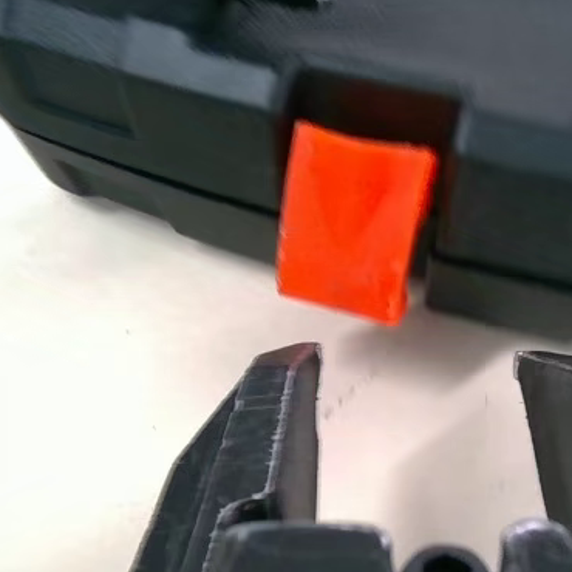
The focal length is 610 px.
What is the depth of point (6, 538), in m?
0.13
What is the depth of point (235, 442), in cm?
6.9
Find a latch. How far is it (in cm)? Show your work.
Location: (357, 218)
Edge pixels: (332, 308), (367, 140)
Size in the image = √((367 − 332)² + (308 − 140)²) = 172 px
Actual size ≈ 3.3 cm
Depth = focal length × actual size ÷ size in the image = 610 × 3.3 ÷ 172 = 11.7 cm
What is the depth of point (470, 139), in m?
0.11
